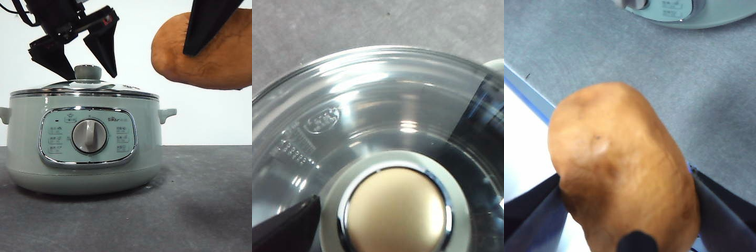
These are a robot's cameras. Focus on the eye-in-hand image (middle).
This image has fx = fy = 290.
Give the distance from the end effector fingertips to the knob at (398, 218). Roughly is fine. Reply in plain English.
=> The distance separating the knob at (398, 218) from the fingertips is 1 in.
